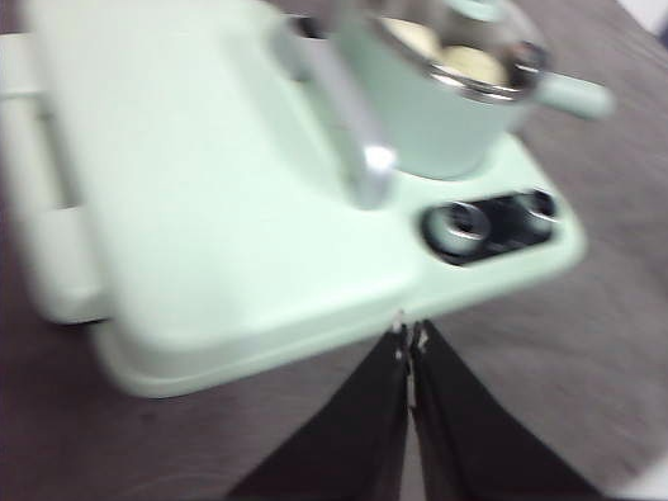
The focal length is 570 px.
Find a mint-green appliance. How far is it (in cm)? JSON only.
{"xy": [231, 201], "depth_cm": 29.9}
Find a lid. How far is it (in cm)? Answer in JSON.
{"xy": [443, 12], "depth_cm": 39.5}
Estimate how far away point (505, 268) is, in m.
0.395
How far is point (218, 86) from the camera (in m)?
0.348
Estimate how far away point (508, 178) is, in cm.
46.7
